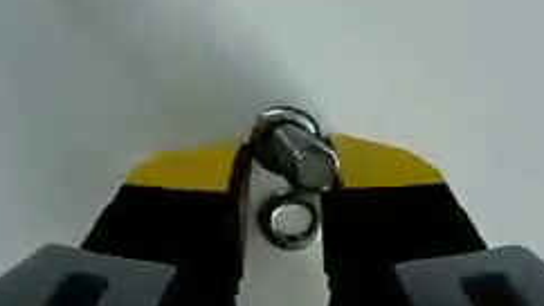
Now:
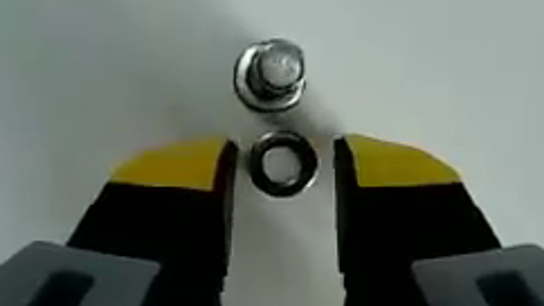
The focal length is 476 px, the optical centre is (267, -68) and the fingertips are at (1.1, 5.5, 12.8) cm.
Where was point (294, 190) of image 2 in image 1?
[304, 243]
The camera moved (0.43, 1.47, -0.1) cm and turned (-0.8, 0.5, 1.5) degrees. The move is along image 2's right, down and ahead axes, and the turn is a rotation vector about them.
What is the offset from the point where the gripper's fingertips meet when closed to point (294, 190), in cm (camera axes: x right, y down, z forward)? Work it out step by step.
Same point in image 1: (304, 243)
Lens distortion: too large to triangulate
Depth ≈ 11.8 cm
Right of the camera ≈ 0.7 cm
Down from the camera ≈ 7.1 cm
From the fingertips = (right, down, depth) - fingertips = (0.7, 7.1, 11.8) - (1.1, 5.5, 12.8) = (-0.4, 1.6, -1.0) cm
Would the fingertips close on that exact spot? maybe
